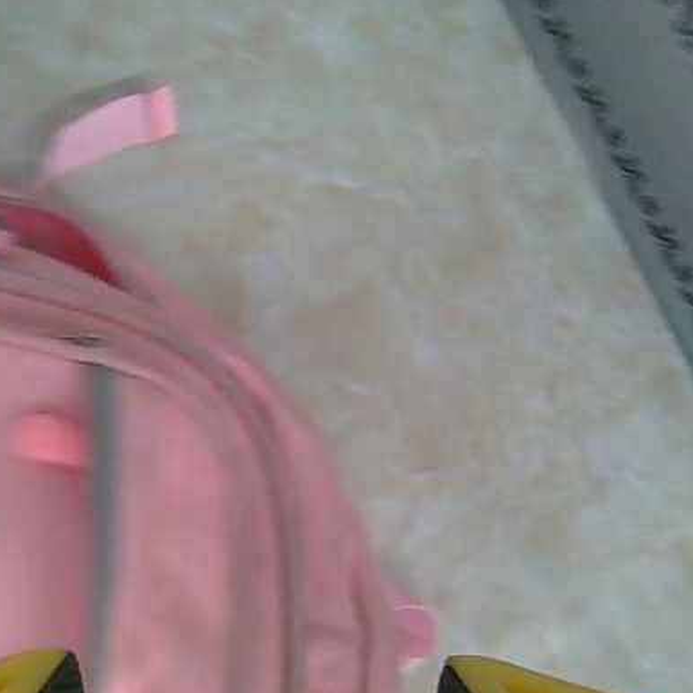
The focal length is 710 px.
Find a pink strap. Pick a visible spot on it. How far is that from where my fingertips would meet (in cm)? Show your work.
Where the fingertips would meet: pixel (259, 687), depth ≈ 9.4 cm
Pink strap: pixel (124, 114), depth ≈ 36.9 cm
Ahead = object depth - fingertip depth = 36.9 - 9.4 = 27.5 cm
Right of the fingertips ≈ -6.9 cm
Down from the fingertips ≈ -20.0 cm
Straight-line distance = √(ahead² + right² + down²) = √(27.5² + (-6.9)² + (-20.0)²) = 34.7 cm
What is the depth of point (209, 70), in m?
0.39
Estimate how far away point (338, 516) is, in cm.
28.2
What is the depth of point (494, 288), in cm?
43.1
